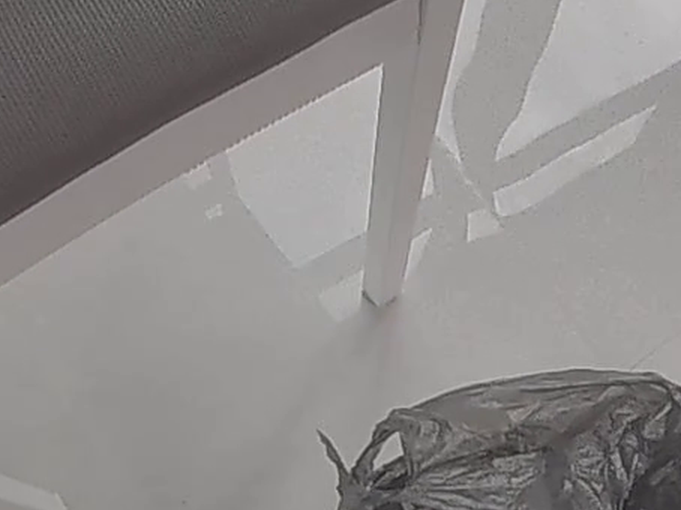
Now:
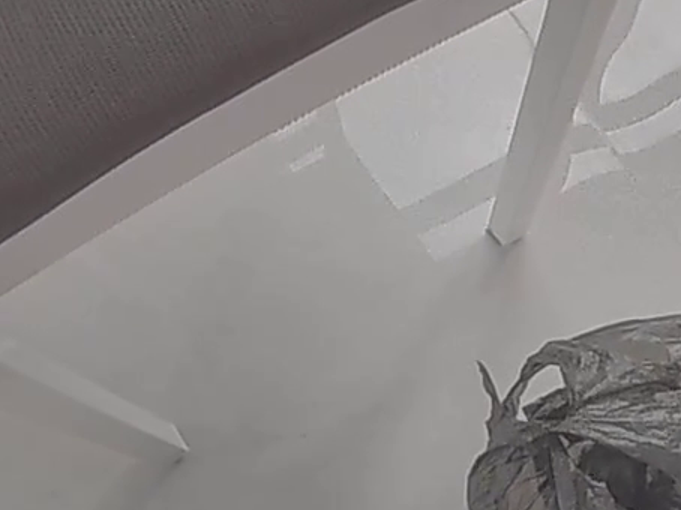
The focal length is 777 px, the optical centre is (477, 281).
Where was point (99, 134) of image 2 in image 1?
out of view
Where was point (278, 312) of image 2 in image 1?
[158, 379]
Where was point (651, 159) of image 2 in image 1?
[527, 214]
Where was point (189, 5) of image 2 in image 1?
out of view
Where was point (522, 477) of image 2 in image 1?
out of view
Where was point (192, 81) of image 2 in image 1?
out of view
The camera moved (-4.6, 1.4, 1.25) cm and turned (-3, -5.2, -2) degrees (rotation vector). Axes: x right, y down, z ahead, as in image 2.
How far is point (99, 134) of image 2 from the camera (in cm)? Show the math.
Same point in image 1: out of view, so can't triangulate
Depth by eye ≈ 19.3 cm
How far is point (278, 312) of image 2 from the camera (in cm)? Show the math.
Same point in image 1: (158, 379)
Lens distortion: too large to triangulate
Depth by eye ≈ 62.6 cm
